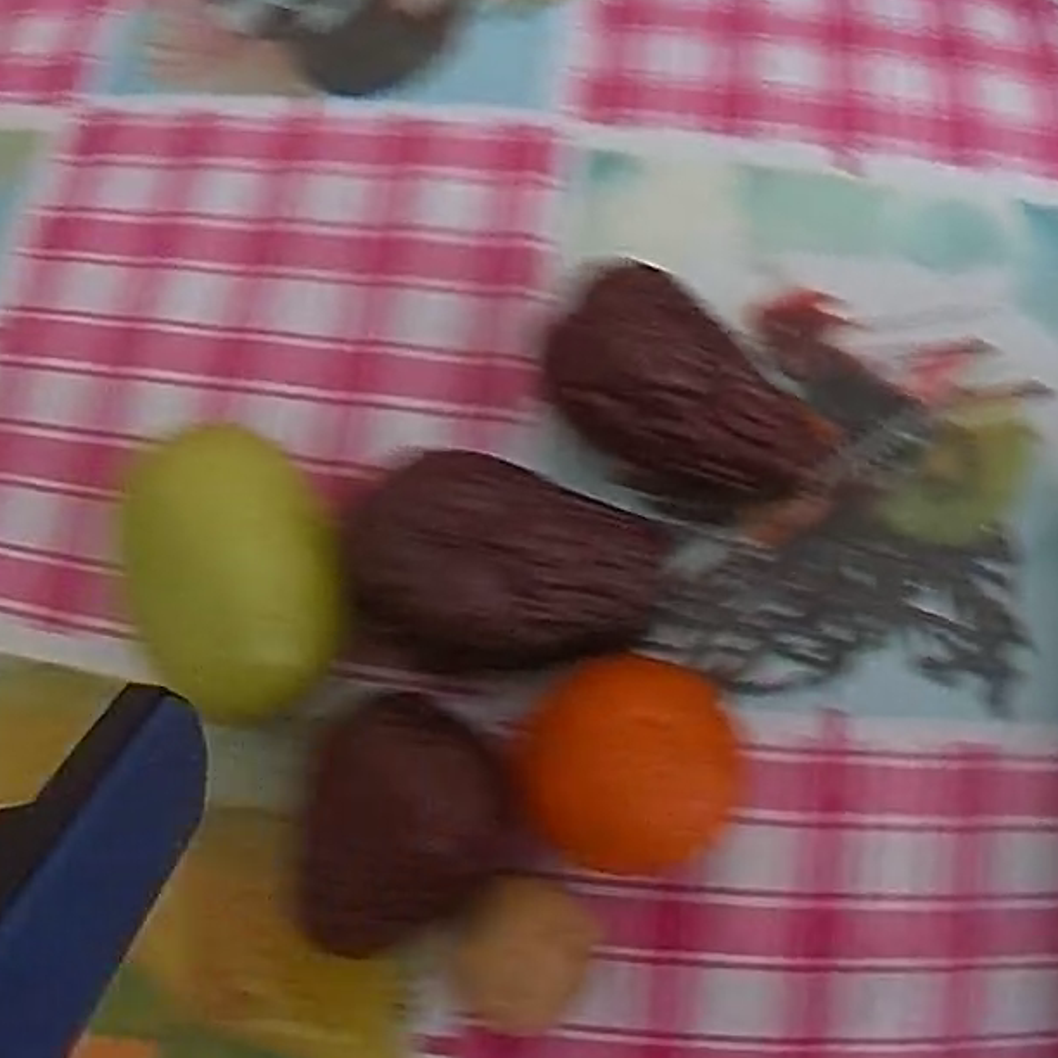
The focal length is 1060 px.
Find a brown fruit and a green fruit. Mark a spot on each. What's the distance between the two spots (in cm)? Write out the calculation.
Brown fruit: at (650, 377), depth ≈ 17.7 cm
Green fruit: at (229, 541), depth ≈ 15.4 cm
Offset in the image plane ≈ 7.0 cm
Depth offset = 17.7 - 15.4 = 2.3 cm
Straight-line distance = sqrt(offset in the image plane^2 + depth offset^2) = sqrt(7.0^2 + 2.3^2) = 7.4 cm
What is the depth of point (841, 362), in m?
0.21
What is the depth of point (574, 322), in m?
0.18
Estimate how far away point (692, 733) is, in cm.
15.2
